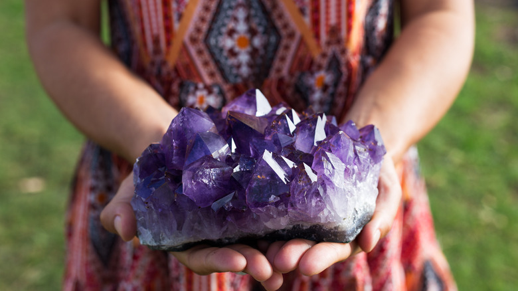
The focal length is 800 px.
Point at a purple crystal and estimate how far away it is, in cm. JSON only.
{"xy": [255, 177], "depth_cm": 56.0}
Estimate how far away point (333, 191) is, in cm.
57.2
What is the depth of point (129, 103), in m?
0.648
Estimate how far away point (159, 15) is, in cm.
67.0
